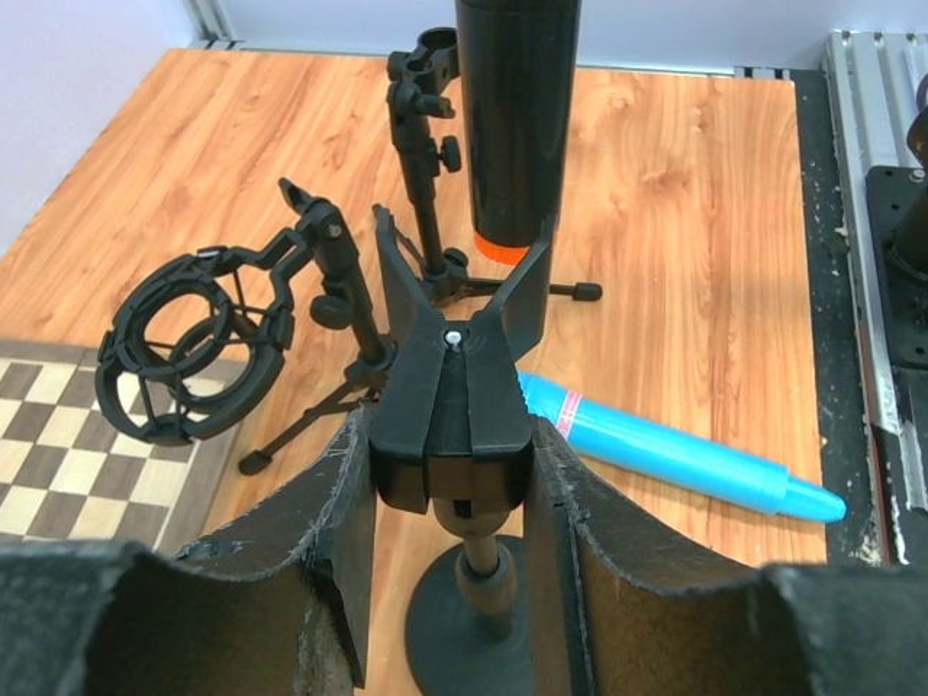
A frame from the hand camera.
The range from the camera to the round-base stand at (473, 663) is 5.8 centimetres.
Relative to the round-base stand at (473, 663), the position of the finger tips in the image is higher.
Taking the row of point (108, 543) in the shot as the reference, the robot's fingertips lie above it.
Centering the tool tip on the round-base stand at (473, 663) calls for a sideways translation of 0.3 centimetres right.
